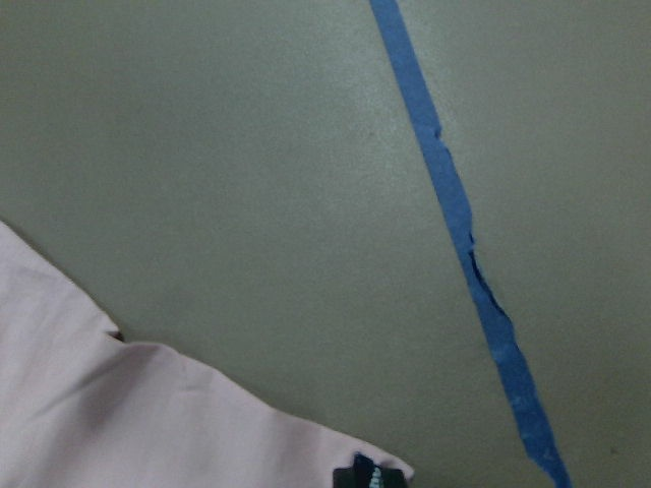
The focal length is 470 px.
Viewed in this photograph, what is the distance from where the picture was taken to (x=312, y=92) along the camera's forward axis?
7.32 inches

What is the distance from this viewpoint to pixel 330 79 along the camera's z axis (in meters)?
0.186

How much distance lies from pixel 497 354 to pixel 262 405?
83 mm

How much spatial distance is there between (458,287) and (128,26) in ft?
0.568

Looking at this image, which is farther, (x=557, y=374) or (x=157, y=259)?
(x=157, y=259)

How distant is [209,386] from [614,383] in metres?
0.137

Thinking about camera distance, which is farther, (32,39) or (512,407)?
(32,39)

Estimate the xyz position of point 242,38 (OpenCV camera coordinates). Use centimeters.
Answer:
(-3.5, -8.4, 19.4)

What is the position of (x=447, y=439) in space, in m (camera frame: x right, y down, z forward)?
(0.040, 0.066, 0.156)

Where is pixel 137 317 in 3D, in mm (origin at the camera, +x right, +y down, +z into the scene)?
(-70, 28, 175)

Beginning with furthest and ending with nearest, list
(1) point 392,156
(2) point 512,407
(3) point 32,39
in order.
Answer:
1. (3) point 32,39
2. (1) point 392,156
3. (2) point 512,407

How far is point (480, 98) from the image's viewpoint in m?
0.178

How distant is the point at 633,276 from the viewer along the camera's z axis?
160mm

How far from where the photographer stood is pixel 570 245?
164mm

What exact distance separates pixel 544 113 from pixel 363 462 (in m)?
0.140

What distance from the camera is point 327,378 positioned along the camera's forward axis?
0.164 m

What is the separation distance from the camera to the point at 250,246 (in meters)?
0.176

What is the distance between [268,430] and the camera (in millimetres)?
162

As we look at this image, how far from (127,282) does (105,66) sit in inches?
3.67

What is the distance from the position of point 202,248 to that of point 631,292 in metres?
0.152

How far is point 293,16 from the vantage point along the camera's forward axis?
0.635 feet

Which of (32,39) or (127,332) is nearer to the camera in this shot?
(127,332)

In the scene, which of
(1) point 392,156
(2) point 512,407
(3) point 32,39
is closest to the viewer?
(2) point 512,407
